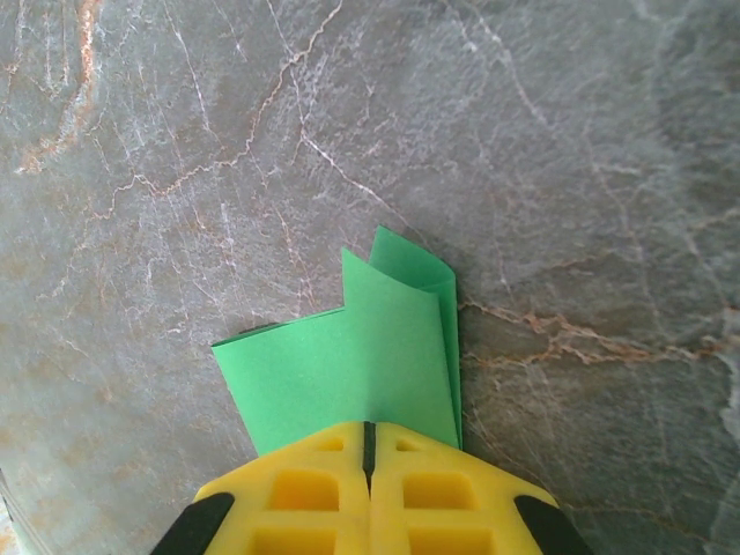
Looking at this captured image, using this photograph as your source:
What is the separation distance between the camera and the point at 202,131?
101 mm

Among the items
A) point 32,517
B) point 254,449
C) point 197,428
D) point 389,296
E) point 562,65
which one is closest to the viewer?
point 562,65

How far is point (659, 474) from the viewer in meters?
0.061

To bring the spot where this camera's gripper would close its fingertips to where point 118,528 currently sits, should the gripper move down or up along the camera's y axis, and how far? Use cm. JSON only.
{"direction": "down", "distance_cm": 11.0}

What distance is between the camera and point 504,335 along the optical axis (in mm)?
69

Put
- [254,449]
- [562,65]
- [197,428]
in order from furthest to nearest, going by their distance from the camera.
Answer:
[197,428] → [254,449] → [562,65]

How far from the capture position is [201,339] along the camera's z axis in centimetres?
12.9

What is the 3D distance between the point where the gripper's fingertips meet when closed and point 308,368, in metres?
0.022

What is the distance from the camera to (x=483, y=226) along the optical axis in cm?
6.6

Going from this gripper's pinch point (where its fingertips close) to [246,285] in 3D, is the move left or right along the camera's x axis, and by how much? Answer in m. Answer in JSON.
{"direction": "left", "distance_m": 0.031}

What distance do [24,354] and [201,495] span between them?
286 mm

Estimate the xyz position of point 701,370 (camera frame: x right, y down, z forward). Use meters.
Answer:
(0.040, 0.012, 0.054)

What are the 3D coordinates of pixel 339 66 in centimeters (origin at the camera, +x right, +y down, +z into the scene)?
(-0.6, -3.4, 7.4)

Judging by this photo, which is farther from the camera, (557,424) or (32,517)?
(32,517)

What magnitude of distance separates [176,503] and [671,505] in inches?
7.20

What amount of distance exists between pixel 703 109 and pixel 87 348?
22.5 centimetres

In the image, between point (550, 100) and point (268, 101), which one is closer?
point (550, 100)

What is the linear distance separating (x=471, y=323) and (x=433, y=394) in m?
0.016

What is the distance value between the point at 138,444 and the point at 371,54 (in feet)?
0.623

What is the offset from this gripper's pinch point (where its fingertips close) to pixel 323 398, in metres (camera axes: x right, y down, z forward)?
(-0.012, -0.008, 0.006)

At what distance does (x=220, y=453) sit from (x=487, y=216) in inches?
4.79

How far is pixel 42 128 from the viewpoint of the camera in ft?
0.520

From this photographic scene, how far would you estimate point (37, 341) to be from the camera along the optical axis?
0.814 ft

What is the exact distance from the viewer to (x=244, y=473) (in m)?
0.069

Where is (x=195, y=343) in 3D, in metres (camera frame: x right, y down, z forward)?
(-0.052, 0.021, 0.132)

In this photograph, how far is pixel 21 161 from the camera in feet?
0.596

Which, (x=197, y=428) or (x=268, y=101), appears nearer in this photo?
(x=268, y=101)
